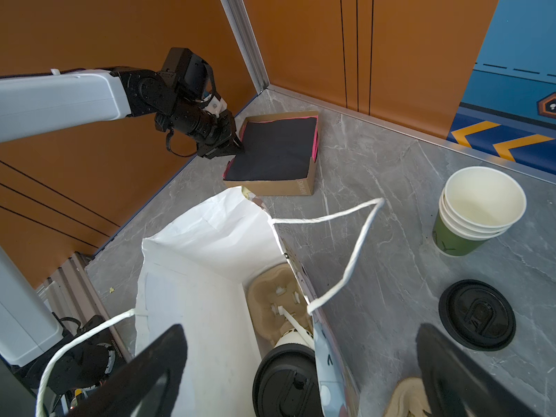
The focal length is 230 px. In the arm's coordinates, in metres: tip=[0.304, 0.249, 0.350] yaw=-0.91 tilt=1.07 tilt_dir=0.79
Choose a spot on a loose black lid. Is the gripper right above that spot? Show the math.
Loose black lid: at (477, 314)
Going straight down, the gripper lands at: (327, 350)
Gap right in the picture ≈ 0.188 m
Gap up in the picture ≈ 0.054 m
Picture right, in the arm's axes = (cos(yaw), sin(yaw)) = (cos(-0.91), sin(-0.91)) = (0.614, -0.790)
Picture up, in the arm's axes = (-sin(yaw), cos(yaw)) = (0.790, 0.614)
Move = gap right × picture right + gap up × picture up = 0.188 × (0.614, -0.790) + 0.054 × (0.790, 0.614) = (0.158, -0.115) m
Target = tip + move = (0.304, 0.249) + (0.158, -0.115) = (0.462, 0.134) m
Length of the move = √(0.158² + (-0.115)²) = 0.195 m
Lined up (within 0.02 m)? 0.195 ≥ 0.02, so no
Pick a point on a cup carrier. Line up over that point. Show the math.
Cup carrier: at (271, 296)
Going straight down, the gripper lands at: (327, 350)
Gap right in the picture ≈ -0.128 m
Gap up in the picture ≈ 0.093 m
Picture right, in the arm's axes = (cos(yaw), sin(yaw)) = (cos(-0.91), sin(-0.91)) = (0.614, -0.790)
Picture up, in the arm's axes = (-sin(yaw), cos(yaw)) = (0.790, 0.614)
Move = gap right × picture right + gap up × picture up = -0.128 × (0.614, -0.790) + 0.093 × (0.790, 0.614) = (-0.005, 0.158) m
Target = tip + move = (0.304, 0.249) + (-0.005, 0.158) = (0.299, 0.407) m
Length of the move = √((-0.005)² + 0.158²) = 0.158 m
Lined up before the move (within 0.02 m)? 0.158 ≥ 0.02, so no
